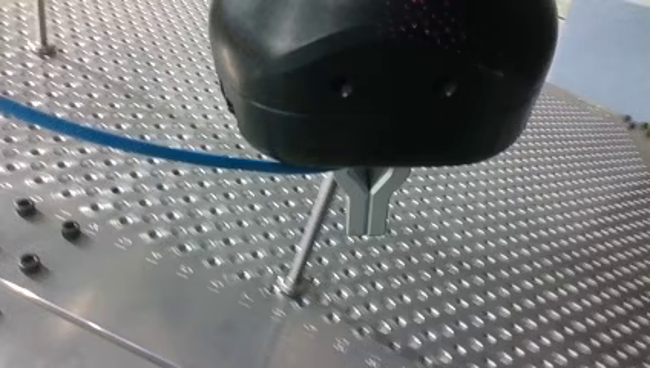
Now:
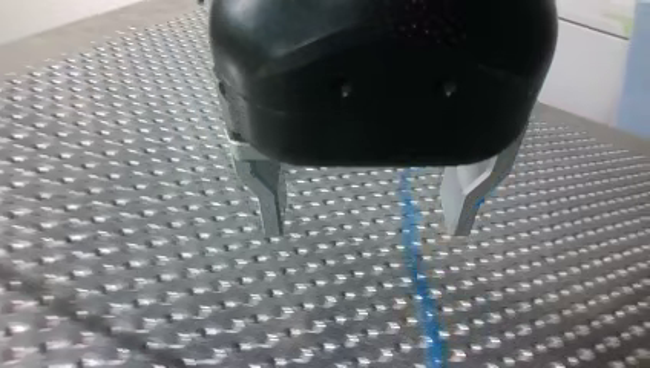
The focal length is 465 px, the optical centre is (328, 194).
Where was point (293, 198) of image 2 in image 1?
hidden
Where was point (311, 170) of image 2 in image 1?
hidden
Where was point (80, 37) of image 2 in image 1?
out of view
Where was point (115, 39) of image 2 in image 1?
out of view
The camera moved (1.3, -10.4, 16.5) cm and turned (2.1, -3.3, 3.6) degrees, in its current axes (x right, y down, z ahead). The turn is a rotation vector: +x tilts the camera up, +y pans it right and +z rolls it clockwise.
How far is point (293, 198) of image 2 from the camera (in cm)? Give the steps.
In image 1: hidden, so can't triangulate
Depth by eye ≈ 34.6 cm
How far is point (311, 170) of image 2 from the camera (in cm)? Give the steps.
In image 1: hidden, so can't triangulate
Depth by eye ≈ 38.1 cm
